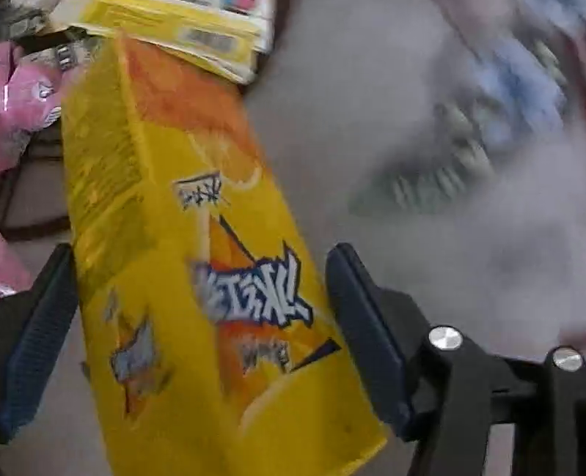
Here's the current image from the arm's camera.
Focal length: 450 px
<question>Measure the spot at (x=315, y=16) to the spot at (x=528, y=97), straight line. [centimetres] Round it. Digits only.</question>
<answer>15</answer>
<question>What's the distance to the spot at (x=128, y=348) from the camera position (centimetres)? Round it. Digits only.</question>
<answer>10</answer>
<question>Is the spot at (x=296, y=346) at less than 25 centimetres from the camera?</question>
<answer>Yes.</answer>
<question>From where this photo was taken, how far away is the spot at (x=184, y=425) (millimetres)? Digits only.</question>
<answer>82</answer>
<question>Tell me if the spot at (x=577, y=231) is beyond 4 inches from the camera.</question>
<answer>Yes.</answer>
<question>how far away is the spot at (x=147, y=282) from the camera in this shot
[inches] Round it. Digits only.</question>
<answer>4</answer>
